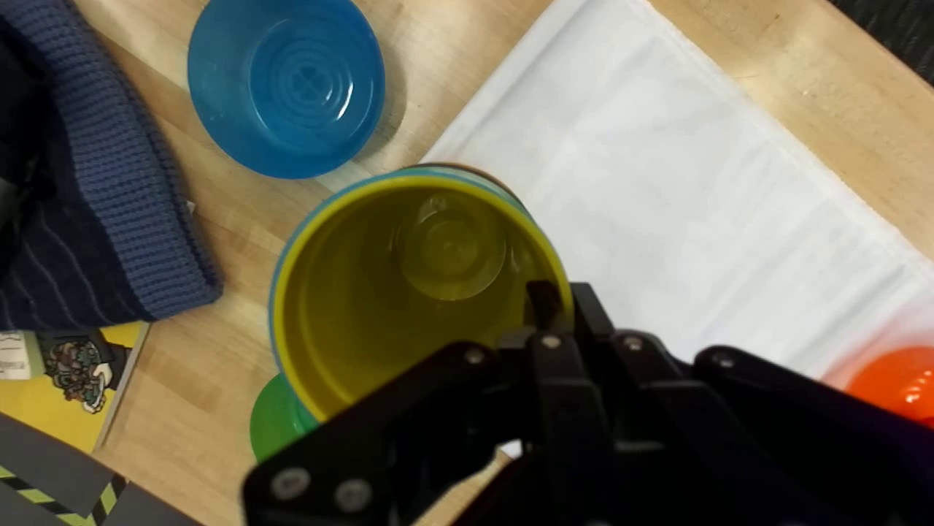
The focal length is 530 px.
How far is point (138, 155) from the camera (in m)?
0.359
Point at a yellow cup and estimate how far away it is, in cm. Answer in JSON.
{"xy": [413, 256], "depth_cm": 25.3}
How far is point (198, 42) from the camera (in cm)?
32.8
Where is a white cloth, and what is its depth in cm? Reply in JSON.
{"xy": [731, 250], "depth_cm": 38.1}
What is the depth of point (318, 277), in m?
0.182
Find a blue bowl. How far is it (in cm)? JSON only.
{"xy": [287, 74], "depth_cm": 36.8}
